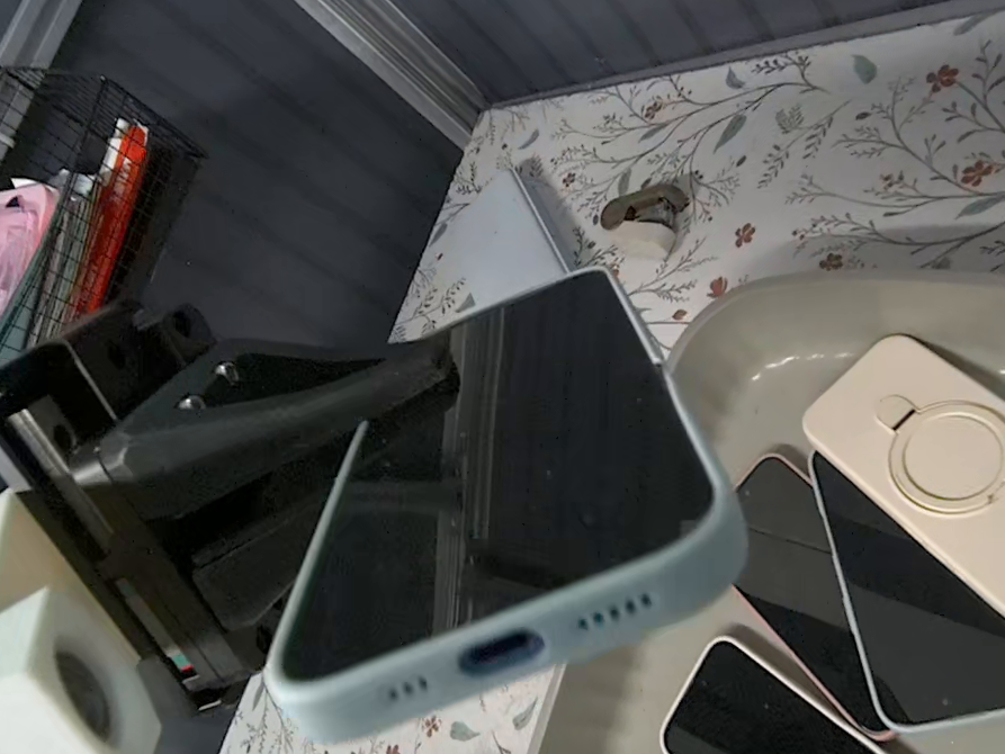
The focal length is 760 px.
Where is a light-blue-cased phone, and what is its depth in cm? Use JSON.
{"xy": [606, 544], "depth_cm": 10.6}
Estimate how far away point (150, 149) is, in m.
0.534
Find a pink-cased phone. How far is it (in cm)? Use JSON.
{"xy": [981, 482], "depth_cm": 36.1}
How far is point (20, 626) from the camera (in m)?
0.133
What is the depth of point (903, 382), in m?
0.403
